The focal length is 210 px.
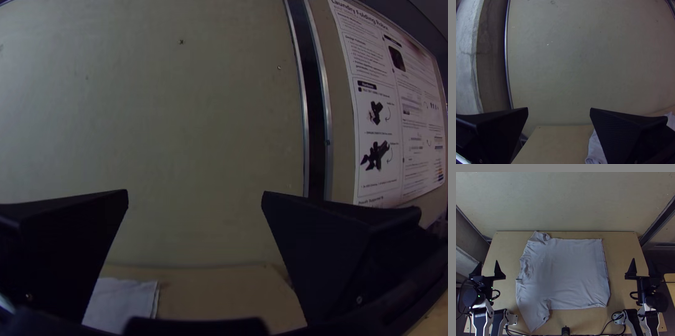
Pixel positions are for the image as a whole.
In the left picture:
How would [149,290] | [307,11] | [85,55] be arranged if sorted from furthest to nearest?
[307,11] > [85,55] > [149,290]

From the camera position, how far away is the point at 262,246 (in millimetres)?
612

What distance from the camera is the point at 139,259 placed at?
1.787 ft

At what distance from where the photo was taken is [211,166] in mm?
576

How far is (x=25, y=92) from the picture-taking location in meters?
0.450

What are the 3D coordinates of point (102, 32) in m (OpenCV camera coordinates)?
(-0.377, -0.427, 0.494)

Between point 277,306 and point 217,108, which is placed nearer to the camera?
point 277,306

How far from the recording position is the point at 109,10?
0.491 meters

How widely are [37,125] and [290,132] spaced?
0.794m

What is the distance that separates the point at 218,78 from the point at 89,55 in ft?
1.358

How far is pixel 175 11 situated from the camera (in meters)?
0.535

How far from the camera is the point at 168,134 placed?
55.2 centimetres

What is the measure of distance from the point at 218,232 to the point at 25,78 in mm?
824

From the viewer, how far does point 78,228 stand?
6.0 centimetres

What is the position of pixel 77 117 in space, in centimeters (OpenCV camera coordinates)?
(-42.0, -13.6, 50.0)

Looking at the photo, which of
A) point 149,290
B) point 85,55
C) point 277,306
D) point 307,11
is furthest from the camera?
point 307,11

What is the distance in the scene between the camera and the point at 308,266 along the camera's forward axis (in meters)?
0.074

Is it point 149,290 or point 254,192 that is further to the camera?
point 254,192

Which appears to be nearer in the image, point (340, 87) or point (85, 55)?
point (85, 55)

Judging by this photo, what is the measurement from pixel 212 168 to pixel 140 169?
19.6 cm

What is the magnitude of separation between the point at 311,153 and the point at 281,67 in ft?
0.922

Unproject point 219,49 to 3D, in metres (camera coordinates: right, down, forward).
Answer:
(-0.004, -0.350, 0.567)

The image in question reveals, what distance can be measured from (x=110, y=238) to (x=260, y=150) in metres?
0.544
